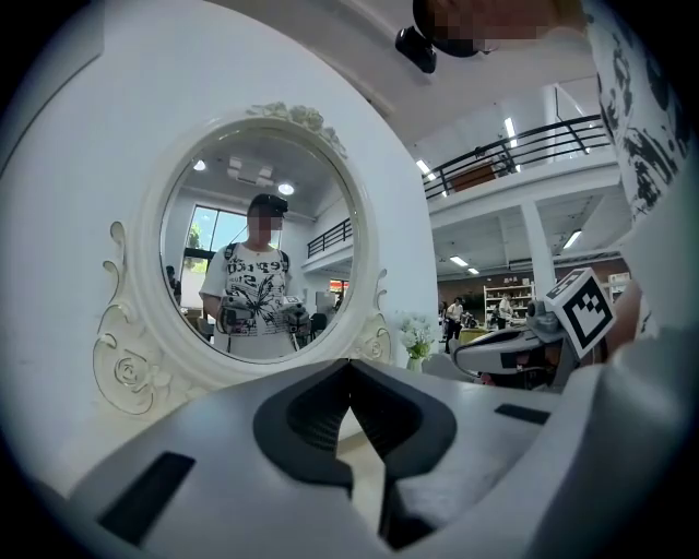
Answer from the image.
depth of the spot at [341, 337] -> 0.358 m
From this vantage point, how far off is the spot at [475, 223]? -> 2.415 m
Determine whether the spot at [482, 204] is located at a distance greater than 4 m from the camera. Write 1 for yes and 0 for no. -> 0
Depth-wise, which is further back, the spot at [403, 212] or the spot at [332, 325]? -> the spot at [403, 212]
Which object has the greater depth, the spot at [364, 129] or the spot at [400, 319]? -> the spot at [364, 129]
